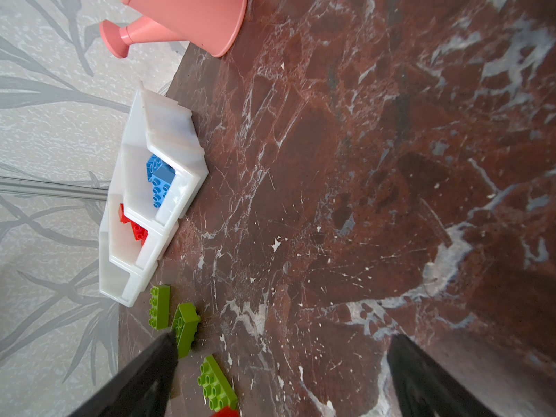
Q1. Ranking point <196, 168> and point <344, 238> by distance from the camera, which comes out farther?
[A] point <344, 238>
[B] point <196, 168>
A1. [B]

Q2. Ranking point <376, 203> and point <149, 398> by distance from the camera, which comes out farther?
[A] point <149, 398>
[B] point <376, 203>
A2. [B]

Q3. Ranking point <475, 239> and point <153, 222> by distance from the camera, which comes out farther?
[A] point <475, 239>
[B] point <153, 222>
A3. [B]

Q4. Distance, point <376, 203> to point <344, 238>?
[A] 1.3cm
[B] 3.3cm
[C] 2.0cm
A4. [B]

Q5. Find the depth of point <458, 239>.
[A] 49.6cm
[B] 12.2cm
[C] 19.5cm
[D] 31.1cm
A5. [B]

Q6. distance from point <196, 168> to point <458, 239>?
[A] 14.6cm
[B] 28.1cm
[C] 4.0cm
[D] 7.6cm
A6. [B]

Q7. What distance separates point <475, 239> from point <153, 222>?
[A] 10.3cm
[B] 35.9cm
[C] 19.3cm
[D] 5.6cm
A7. [B]

